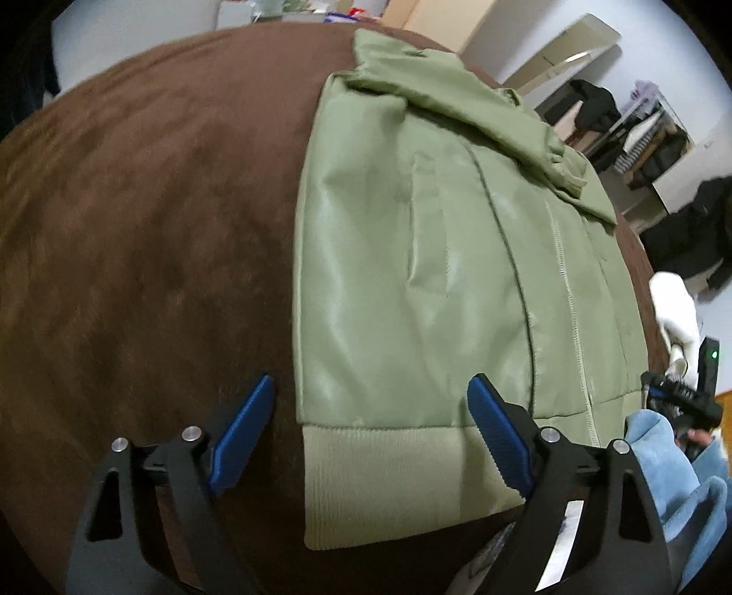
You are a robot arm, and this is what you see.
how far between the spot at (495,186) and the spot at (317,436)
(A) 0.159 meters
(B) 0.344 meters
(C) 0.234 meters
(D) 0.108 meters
C
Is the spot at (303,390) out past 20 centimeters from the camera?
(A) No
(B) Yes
A
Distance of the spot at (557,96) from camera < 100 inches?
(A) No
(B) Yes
B
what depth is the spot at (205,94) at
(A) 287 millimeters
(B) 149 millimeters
B
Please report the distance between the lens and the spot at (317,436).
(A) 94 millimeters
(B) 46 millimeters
A
